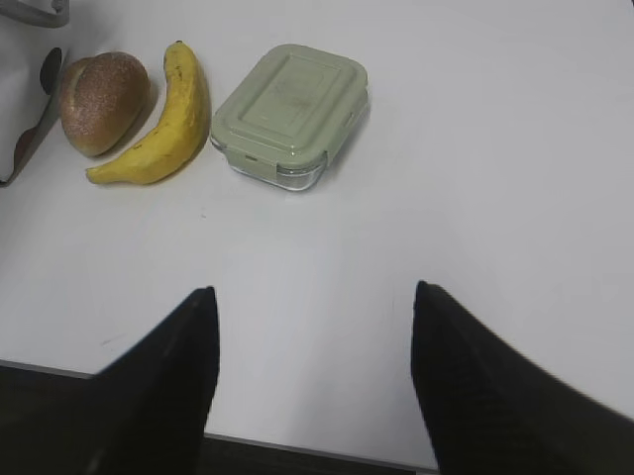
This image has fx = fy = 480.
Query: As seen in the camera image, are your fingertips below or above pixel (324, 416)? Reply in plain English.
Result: In the camera image, the fingertips are above pixel (324, 416).
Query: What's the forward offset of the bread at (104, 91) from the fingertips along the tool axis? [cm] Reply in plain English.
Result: Moving straight along its axis, the tool tip reaches the level of the bread at (104, 91) after 34.1 cm.
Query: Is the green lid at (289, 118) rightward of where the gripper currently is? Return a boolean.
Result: False
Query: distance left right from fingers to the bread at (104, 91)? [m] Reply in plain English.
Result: For the fingers to line up with the bread at (104, 91), the hand should shift 0.177 m to the left.
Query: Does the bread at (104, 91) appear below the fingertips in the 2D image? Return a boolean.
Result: False.
